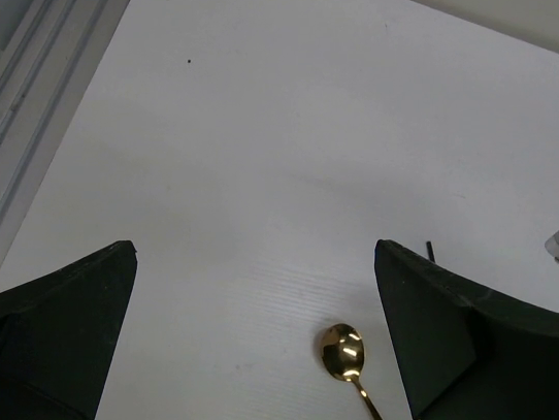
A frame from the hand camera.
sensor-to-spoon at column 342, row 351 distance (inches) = 12.8
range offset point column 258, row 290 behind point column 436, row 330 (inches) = 9.7
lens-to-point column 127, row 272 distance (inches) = 5.6
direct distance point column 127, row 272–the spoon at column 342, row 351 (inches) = 9.0
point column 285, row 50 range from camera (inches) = 17.8
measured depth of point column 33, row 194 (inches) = 13.3
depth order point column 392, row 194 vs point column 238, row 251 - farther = point column 392, row 194
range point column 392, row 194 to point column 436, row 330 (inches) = 12.9
